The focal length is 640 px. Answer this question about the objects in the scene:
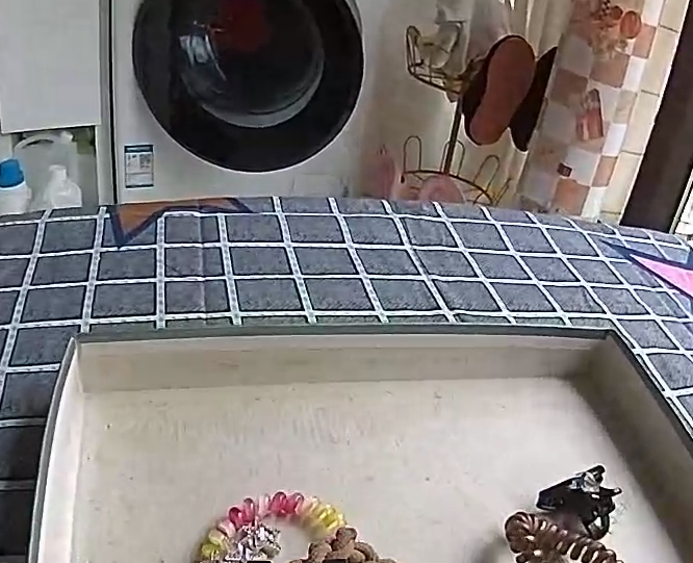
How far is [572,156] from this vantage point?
3.635ft

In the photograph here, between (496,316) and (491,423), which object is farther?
(496,316)

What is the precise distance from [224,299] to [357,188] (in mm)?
1224

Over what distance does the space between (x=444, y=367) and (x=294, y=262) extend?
0.13m

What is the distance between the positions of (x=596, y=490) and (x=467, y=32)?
1204 millimetres

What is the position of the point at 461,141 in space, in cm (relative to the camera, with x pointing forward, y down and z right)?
(142.6, -32.5, 26.0)

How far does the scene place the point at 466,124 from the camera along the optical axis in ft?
4.23

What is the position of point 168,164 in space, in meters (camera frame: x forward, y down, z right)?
(1.410, -0.275, -0.396)

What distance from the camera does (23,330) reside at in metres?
0.33

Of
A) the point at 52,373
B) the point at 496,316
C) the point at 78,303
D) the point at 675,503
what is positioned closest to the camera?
the point at 675,503

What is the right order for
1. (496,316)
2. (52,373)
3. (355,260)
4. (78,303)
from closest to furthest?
(52,373)
(78,303)
(496,316)
(355,260)

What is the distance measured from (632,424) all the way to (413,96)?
1.27m

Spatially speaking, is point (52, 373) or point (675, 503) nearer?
point (675, 503)

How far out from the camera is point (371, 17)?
1346 mm

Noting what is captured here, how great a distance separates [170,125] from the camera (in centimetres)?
133.6

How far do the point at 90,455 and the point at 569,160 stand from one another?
104.5 cm

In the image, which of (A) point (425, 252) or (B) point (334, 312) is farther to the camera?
(A) point (425, 252)

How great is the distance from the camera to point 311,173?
4.966 ft

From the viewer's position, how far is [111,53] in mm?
1270

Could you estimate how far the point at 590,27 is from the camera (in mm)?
1000

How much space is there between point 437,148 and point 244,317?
4.212ft

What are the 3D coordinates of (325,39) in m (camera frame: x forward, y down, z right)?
(1.184, -0.473, -0.034)

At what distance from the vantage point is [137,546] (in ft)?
0.73
